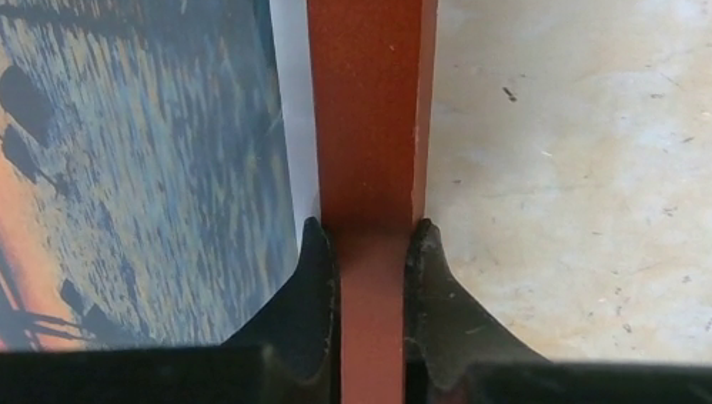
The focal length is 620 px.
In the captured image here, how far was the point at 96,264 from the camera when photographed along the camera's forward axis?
187 mm

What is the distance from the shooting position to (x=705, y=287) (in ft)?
0.486

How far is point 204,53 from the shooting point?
0.134 metres

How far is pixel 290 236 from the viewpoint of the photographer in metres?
0.165

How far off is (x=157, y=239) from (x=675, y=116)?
0.134m

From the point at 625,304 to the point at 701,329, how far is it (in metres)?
0.021

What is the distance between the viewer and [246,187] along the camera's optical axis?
0.156 m

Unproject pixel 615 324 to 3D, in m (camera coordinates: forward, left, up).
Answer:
(0.164, -0.069, -0.033)

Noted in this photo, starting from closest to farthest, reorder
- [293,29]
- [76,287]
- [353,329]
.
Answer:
1. [293,29]
2. [353,329]
3. [76,287]

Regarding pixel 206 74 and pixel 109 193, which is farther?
pixel 109 193

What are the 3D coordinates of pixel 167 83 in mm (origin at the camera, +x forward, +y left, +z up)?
(141, 43, 27)

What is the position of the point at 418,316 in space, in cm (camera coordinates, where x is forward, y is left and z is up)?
(9.9, -1.0, -1.8)

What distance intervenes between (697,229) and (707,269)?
0.013 meters

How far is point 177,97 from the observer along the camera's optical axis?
0.143 m

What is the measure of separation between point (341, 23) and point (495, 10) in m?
0.032

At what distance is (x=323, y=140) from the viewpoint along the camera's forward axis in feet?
0.399

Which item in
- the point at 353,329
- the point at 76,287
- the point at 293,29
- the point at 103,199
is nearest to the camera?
the point at 293,29

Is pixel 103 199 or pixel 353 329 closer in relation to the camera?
pixel 353 329

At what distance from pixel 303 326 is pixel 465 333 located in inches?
0.93

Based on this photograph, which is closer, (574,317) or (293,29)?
(293,29)

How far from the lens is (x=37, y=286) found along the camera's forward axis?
0.199 metres

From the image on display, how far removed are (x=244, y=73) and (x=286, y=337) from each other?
0.069m

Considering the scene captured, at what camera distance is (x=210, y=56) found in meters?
0.134
